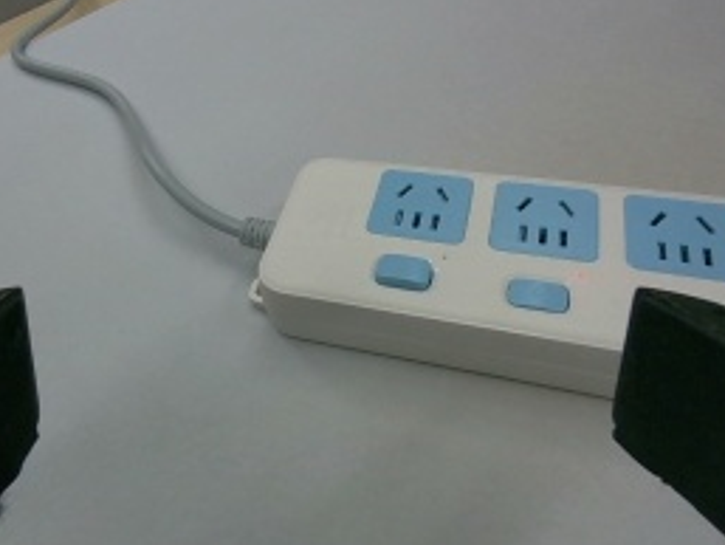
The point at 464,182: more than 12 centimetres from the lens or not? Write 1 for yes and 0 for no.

1

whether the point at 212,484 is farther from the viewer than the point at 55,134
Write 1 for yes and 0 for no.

0

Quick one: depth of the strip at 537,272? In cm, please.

21.0 centimetres.

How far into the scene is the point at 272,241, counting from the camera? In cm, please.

22.5 centimetres.

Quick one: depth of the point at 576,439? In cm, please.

20.2 centimetres.

